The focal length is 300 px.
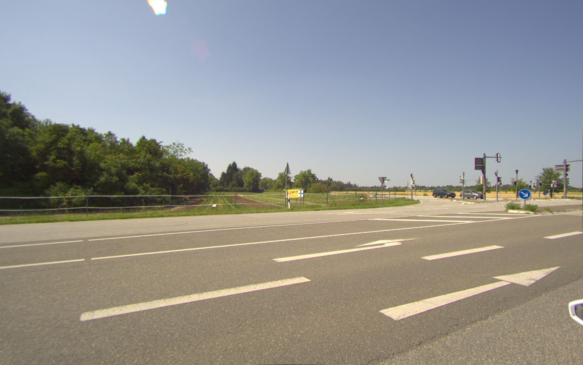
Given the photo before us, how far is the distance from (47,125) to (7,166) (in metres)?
6.24

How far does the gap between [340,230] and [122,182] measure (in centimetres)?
3804

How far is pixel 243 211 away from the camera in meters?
17.5

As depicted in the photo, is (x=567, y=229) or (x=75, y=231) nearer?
(x=75, y=231)

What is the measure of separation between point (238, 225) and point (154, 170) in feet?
162

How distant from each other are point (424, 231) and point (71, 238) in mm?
9812

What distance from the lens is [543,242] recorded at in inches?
318

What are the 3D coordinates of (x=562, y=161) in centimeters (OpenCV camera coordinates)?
(4565, -382, 5084)

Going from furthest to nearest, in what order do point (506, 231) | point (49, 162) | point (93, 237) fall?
point (49, 162), point (506, 231), point (93, 237)

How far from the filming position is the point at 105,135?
45013mm

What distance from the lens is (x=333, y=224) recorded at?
1070cm

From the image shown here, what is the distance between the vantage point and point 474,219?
13.1 metres

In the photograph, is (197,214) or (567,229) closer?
(567,229)

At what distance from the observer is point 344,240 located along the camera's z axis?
25.5ft

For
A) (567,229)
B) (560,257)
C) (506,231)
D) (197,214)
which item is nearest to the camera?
(560,257)

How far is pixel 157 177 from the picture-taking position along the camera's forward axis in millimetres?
53527

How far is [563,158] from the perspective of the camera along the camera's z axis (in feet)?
166

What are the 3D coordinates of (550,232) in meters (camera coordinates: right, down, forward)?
(8.53, 1.51, 9.91)

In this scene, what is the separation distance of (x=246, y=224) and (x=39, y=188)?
123ft

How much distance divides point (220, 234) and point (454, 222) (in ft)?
29.9

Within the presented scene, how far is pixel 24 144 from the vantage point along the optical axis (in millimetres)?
36457

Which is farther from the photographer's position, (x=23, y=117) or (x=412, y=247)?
(x=23, y=117)

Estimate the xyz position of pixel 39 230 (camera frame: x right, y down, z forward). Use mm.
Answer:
(-7436, 1291, 8727)
